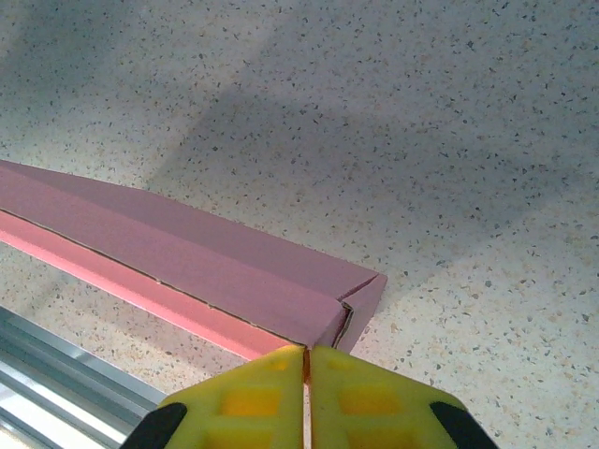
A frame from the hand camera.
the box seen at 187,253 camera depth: 132mm
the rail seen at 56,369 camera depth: 315mm
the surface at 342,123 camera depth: 243mm
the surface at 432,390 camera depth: 67mm
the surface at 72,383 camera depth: 309mm
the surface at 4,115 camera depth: 344mm
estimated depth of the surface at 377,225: 233mm
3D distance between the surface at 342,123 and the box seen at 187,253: 151mm
